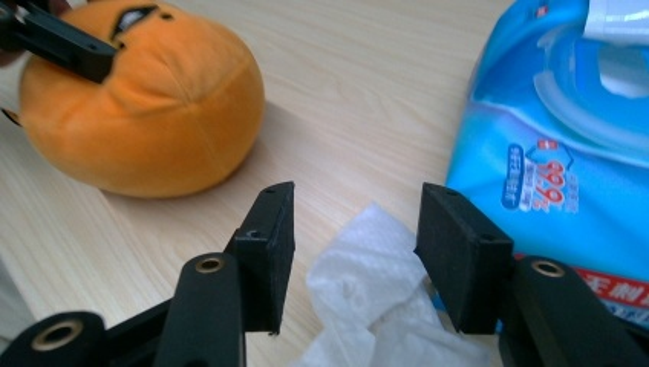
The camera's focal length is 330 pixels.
- How far is the wipe at (368, 294) from me, looking through this camera? Use a full sentence.
- The distance from the camera to the wipe at (368, 294) comes out to 13.5 cm.
- Say which is nearer to the lens: the spot at pixel (201, 300) or the spot at pixel (230, 43). Use a full sentence.
- Measured from the camera, the closer of the spot at pixel (201, 300) and the spot at pixel (230, 43) is the spot at pixel (201, 300).
- what depth is the spot at pixel (189, 141) at
Use a full sentence.
- The range from the camera to the spot at pixel (189, 141) is 16.7 cm.
- Please report the distance between the lens and the spot at pixel (241, 19). Use a full sentence.
- The distance from the camera to the spot at pixel (241, 19) is 38.1 cm.
